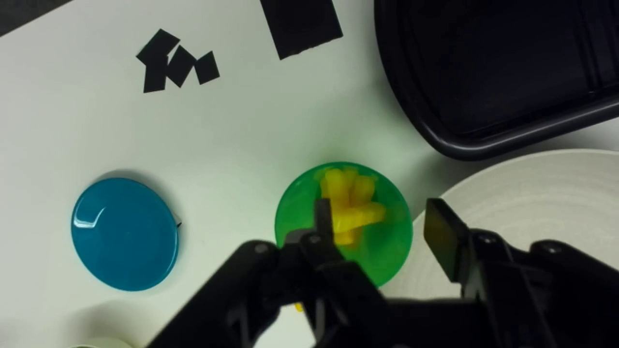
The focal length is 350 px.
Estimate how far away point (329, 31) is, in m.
0.262
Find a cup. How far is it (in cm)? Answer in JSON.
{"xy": [375, 239], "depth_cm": 20.9}
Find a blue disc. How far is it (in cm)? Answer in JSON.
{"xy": [125, 234], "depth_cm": 30.3}
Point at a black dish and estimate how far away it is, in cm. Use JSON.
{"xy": [498, 72], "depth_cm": 24.8}
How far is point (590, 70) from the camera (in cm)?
23.9
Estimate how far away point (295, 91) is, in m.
0.271
